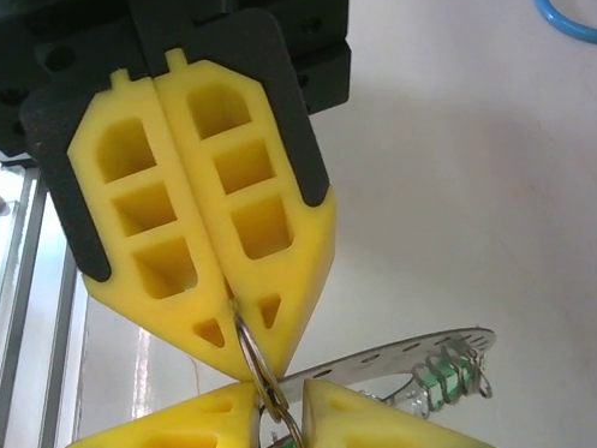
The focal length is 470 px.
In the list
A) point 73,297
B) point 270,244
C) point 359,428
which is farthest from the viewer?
point 73,297

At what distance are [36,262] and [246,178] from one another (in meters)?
0.259

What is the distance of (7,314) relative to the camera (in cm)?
27.9

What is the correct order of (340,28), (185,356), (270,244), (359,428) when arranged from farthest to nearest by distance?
(185,356), (340,28), (270,244), (359,428)

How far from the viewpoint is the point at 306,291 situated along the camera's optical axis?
90mm

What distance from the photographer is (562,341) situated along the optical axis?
0.835 ft

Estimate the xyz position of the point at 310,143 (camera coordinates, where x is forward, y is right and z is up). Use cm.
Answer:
(9.0, 0.2, 1.5)

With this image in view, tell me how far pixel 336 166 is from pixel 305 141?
0.755ft

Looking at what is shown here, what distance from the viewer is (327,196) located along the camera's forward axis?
0.297 feet

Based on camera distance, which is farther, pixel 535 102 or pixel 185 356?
pixel 535 102

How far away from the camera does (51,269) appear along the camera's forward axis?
0.962ft

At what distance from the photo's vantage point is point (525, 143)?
31.8cm

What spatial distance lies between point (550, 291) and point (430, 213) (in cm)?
7.9

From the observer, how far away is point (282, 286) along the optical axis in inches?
3.50

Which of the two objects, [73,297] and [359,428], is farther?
[73,297]

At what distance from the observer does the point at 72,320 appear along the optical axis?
276mm

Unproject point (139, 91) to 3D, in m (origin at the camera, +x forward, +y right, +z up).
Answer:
(0.089, -0.030, 0.025)

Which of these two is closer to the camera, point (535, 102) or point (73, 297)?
point (73, 297)

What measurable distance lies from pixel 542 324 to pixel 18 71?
10.45 inches

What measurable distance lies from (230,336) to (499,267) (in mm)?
229

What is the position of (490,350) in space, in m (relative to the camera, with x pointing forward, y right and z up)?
(0.255, 0.102, -0.067)

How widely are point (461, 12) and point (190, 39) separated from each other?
0.354 m

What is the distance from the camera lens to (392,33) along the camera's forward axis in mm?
376
